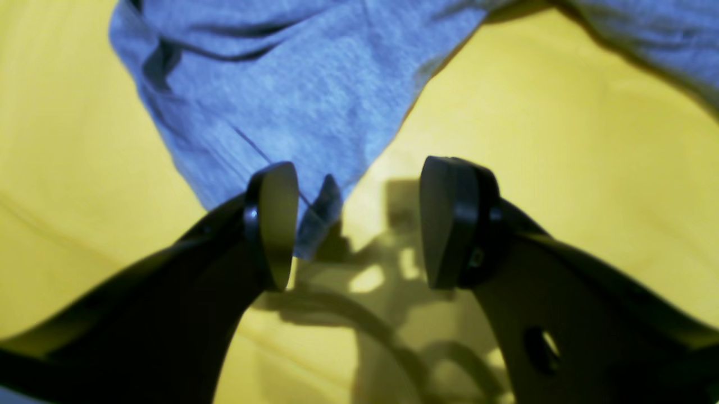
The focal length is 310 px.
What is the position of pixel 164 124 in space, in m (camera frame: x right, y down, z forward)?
(-0.110, -0.044, 0.165)

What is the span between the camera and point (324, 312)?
178 mm

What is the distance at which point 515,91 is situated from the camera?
6.71 inches

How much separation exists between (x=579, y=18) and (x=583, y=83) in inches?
1.39

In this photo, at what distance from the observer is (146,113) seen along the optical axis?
0.180 metres

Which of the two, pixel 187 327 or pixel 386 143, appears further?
pixel 386 143

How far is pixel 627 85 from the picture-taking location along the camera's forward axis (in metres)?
0.163

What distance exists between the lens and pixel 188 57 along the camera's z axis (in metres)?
0.175

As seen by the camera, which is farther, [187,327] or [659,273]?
[659,273]

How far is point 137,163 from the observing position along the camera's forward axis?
18.0 cm

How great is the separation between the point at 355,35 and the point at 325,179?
8.0cm

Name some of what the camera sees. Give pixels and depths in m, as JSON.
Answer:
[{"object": "t-shirt", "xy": [293, 102], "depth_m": 0.168}]

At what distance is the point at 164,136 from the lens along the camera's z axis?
0.165m

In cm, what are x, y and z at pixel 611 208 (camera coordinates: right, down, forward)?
(13.5, 0.2, 16.6)

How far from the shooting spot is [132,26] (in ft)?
0.535

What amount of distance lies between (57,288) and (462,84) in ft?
0.883

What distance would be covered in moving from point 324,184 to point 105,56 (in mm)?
157
